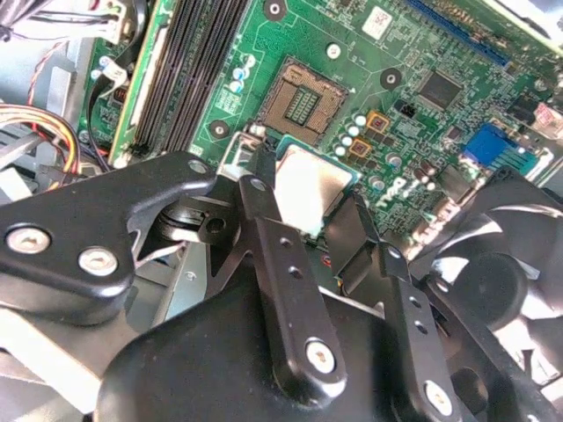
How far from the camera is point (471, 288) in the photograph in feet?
0.53

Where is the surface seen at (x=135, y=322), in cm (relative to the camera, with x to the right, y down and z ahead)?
(-12.6, 9.9, 30.1)

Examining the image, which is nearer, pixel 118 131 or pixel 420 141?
pixel 118 131

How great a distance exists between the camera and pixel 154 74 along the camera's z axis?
18.8cm

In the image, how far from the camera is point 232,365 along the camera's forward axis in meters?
0.06

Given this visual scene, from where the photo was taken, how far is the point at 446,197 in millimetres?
235

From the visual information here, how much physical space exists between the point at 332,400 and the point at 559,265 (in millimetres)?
126

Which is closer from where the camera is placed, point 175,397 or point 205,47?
point 175,397

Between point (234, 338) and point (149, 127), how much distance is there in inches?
7.08

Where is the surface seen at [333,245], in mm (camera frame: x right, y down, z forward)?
(22, 15, 144)

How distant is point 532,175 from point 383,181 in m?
0.08

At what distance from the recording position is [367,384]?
0.07 m

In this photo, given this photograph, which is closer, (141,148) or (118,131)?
(118,131)

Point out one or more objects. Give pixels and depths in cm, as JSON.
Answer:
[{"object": "open cpu socket", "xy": [304, 105], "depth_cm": 20.7}, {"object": "black fan", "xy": [493, 272], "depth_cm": 15.3}]

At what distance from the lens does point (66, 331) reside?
0.197 feet

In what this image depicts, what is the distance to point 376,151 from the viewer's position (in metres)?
0.23

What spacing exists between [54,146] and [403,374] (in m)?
0.23

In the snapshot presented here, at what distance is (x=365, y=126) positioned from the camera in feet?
0.69
